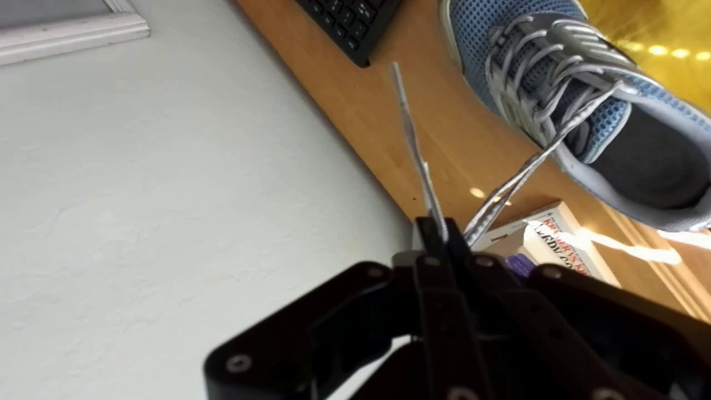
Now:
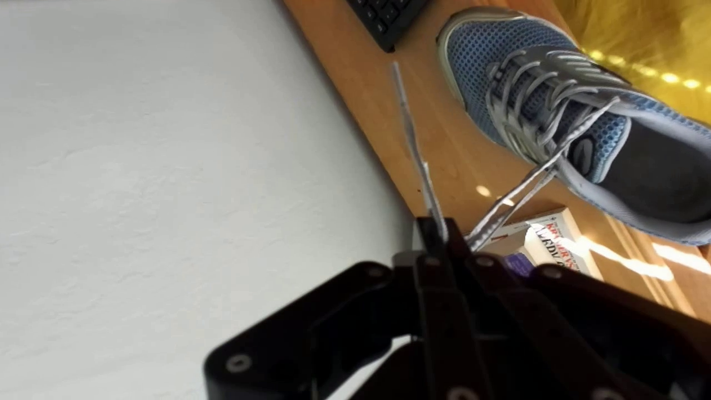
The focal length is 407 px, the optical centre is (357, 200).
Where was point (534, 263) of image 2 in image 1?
[535, 262]
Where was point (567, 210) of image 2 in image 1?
[563, 203]
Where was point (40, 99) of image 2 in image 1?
[29, 163]
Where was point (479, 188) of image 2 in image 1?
[472, 190]
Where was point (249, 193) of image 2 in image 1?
[244, 225]
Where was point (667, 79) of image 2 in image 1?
[654, 52]
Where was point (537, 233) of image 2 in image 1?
[536, 230]
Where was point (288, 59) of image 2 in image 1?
[269, 84]
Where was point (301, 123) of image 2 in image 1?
[290, 147]
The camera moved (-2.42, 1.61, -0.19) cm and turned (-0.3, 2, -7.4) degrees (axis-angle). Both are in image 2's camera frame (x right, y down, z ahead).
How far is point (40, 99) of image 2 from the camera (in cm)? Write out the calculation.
Match in image 1: (29, 163)
Lens distortion: small
Without the rotation = (29, 163) rotated by (0.3, -2, 7.4) degrees = (13, 116)
Parallax in x = 13 − 40 = -27 px
Pixels from centre = 13 − 357 = -344 px
Depth = (focal length × move right − pixels from centre × move ahead) ÷ parallax = (407 × (-2.42) − (-344) × (-0.19)) ÷ (-27) = (-984.94 − 65.36) ÷ (-27) = -1050.3 ÷ (-27) = 38.9 cm
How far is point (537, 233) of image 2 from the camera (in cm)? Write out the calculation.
Match in image 1: (536, 230)
Lens distortion: small
Without the rotation = (536, 230) rotated by (0.3, -2, 7.4) degrees = (514, 249)
Parallax in x = 514 − 537 = -23 px
Pixels from centre = 514 − 357 = 157 px
Depth = (focal length × move right − pixels from centre × move ahead) ÷ parallax = (407 × (-2.42) − 157 × (-0.19)) ÷ (-23) = (-984.94 − (-29.83)) ÷ (-23) = -955.11 ÷ (-23) = 41.5 cm
